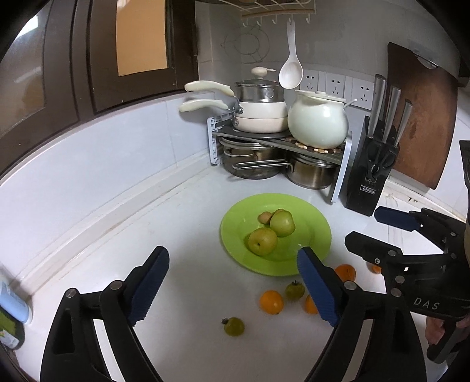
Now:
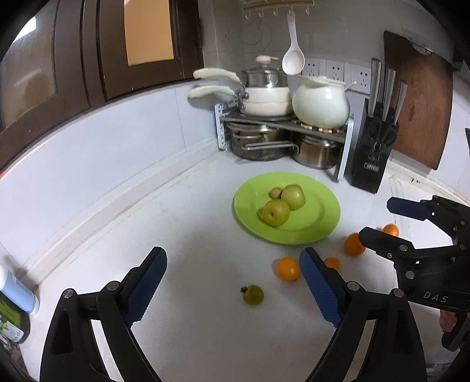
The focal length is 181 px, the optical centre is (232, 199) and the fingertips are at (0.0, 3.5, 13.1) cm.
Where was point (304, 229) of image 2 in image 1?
[292, 259]
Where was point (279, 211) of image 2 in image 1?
[266, 241]
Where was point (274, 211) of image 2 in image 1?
[261, 241]
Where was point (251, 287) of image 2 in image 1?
[232, 319]
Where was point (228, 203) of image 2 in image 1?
[216, 226]
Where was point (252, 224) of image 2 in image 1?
[238, 253]
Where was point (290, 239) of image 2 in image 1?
[276, 269]
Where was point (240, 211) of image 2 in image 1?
[226, 237]
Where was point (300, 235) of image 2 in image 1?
[287, 265]
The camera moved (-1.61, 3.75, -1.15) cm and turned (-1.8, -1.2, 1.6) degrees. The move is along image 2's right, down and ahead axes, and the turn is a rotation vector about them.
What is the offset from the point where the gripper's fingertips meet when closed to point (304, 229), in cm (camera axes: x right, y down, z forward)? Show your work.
Same point in image 1: (292, 259)
Lens distortion: too large to triangulate
Depth by eye ≈ 30.3 cm
Right of the camera ≈ 12.8 cm
Down from the camera ≈ 5.5 cm
Offset = (right, down, depth) - fingertips = (12.8, 5.5, 30.3) - (0.0, 3.5, 13.1) = (12.8, 2.0, 17.2) cm
Is that point where the fingertips would close? no
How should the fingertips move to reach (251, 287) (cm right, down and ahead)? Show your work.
Same point in image 1: (232, 319)
Lens distortion: too large to triangulate
Depth by eye ≈ 21.6 cm
Right of the camera ≈ 2.4 cm
Down from the camera ≈ 11.5 cm
Offset = (right, down, depth) - fingertips = (2.4, 11.5, 21.6) - (0.0, 3.5, 13.1) = (2.4, 8.0, 8.5) cm
Is that point where the fingertips would close? no
